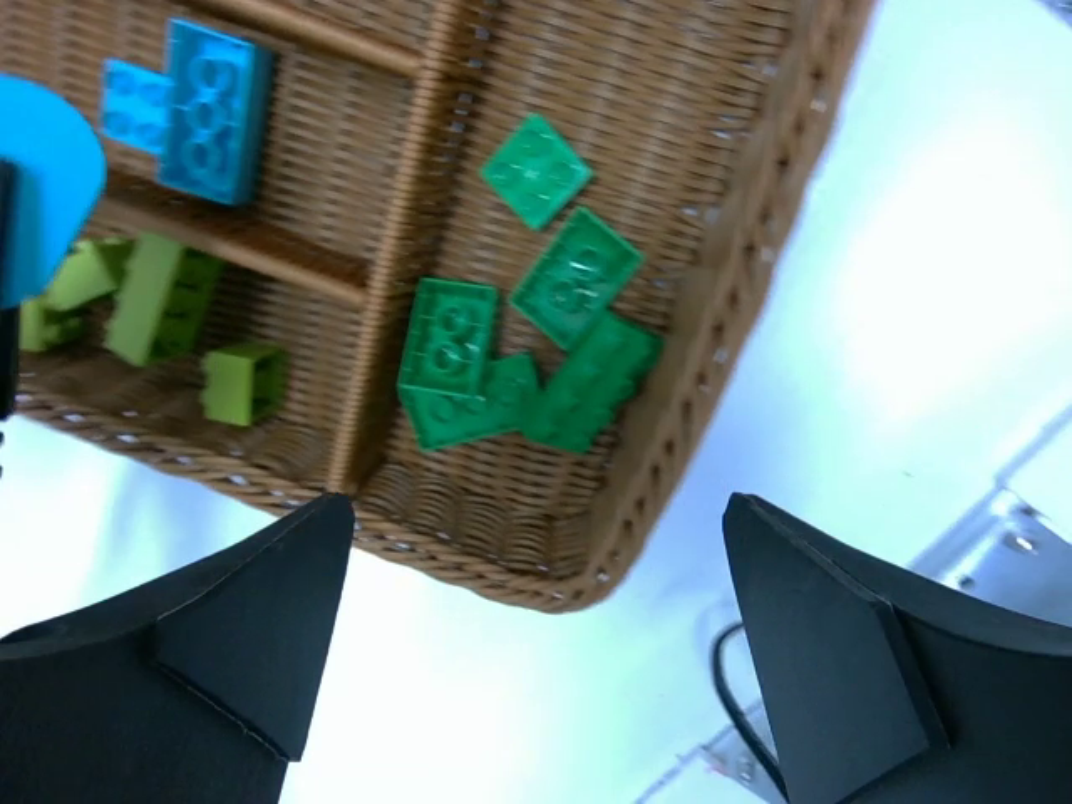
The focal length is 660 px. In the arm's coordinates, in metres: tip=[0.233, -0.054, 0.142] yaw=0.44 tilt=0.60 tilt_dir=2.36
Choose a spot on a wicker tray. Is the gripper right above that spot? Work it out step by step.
Wicker tray: pixel (697, 104)
Going straight down, the gripper lands at: (609, 372)
Offset right in the picture ≈ 0.028 m
Offset up in the picture ≈ 0.103 m
Picture right, in the arm's axes = (cos(yaw), sin(yaw)) = (cos(0.44), sin(0.44)) = (0.905, 0.426)
Picture up, in the arm's axes = (-sin(yaw), cos(yaw)) = (-0.426, 0.905)
Move = offset right · picture right + offset up · picture up = 0.028 · (0.905, 0.426) + 0.103 · (-0.426, 0.905) = (-0.019, 0.105) m
Goal = tip + move = (0.233, -0.054) + (-0.019, 0.105) = (0.214, 0.051) m
Distance to move = √((-0.019)² + 0.105²) = 0.107 m
Lined up (within 0.02 m)? 0.107 ≥ 0.02, so no
